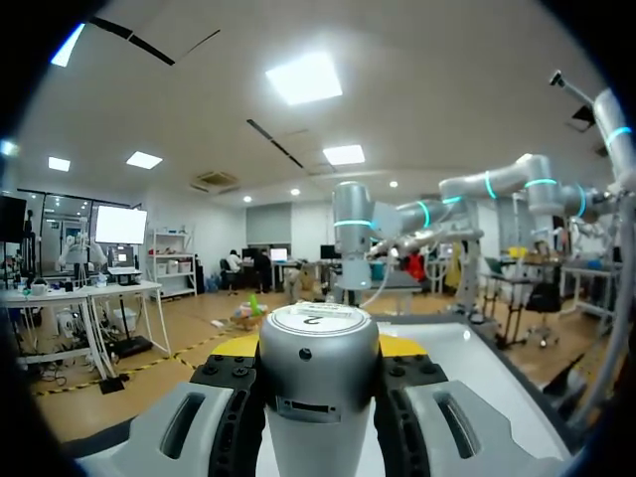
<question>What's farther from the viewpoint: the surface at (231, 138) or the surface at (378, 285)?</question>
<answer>surface at (231, 138)</answer>
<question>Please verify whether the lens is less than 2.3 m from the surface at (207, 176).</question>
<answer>no</answer>
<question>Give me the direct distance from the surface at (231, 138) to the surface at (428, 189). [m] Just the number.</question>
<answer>4.45</answer>
